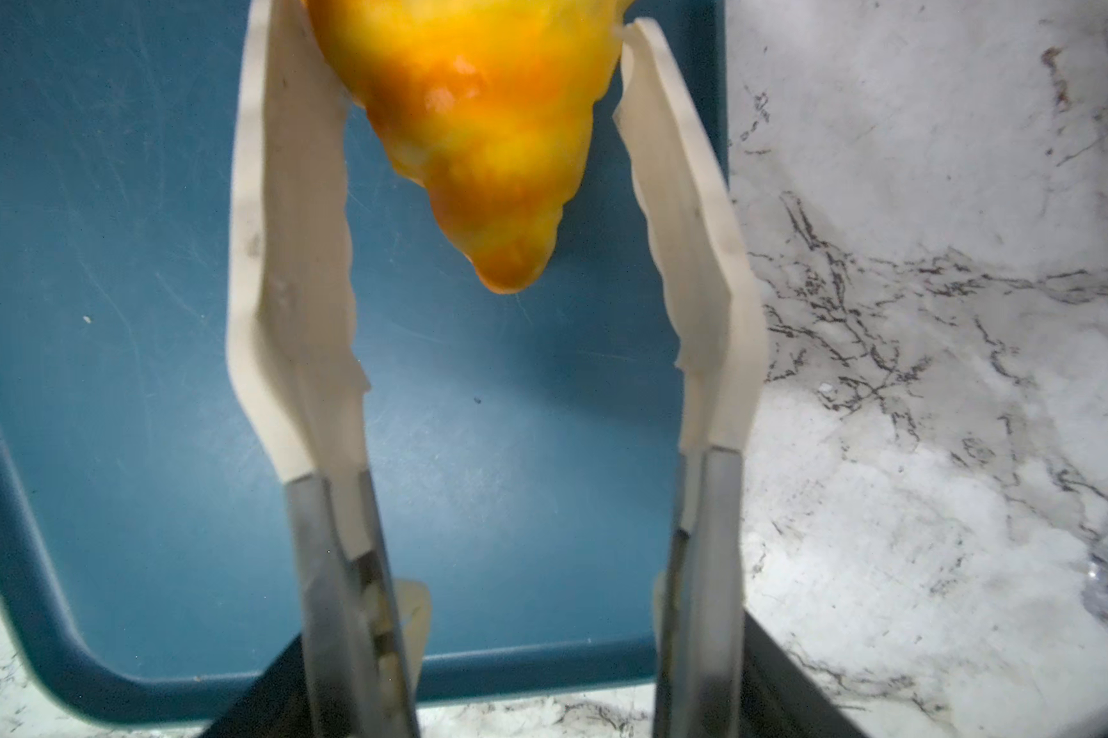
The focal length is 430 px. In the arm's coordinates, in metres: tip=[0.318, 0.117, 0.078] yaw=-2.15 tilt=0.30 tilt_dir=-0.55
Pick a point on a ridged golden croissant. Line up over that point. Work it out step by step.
Ridged golden croissant: at (476, 62)
Where the gripper would land: (534, 465)
Offset right in the picture: about -0.010 m
Offset up in the picture: about 0.101 m
Picture right, in the arm's axes = (cos(yaw), sin(yaw)) = (cos(-2.15), sin(-2.15)) = (-0.547, -0.837)
Picture up, in the arm's axes = (-sin(yaw), cos(yaw)) = (0.837, -0.547)
Move = offset right * picture right + offset up * picture up = -0.010 * (-0.547, -0.837) + 0.101 * (0.837, -0.547) = (0.090, -0.047) m
New position = tip + move = (0.318, 0.117) + (0.090, -0.047) = (0.408, 0.070) m
Length of the move = sqrt(0.090^2 + (-0.047)^2) = 0.102 m
Lined up before the move (within 0.02 m)? 0.102 >= 0.02, so no
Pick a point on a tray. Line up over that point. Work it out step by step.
Tray: at (118, 491)
Where the gripper would land: (534, 465)
Offset right in the picture: about -0.153 m
Offset up in the picture: about -0.011 m
Picture right, in the arm's axes = (cos(yaw), sin(yaw)) = (cos(-2.15), sin(-2.15)) = (-0.547, -0.837)
Picture up, in the arm's axes = (-sin(yaw), cos(yaw)) = (0.837, -0.547)
Move = offset right * picture right + offset up * picture up = -0.153 * (-0.547, -0.837) + (-0.011) * (0.837, -0.547) = (0.074, 0.134) m
New position = tip + move = (0.318, 0.117) + (0.074, 0.134) = (0.392, 0.251) m
Length of the move = sqrt(0.074^2 + 0.134^2) = 0.153 m
Lined up before the move (within 0.02 m)? 0.153 >= 0.02, so no
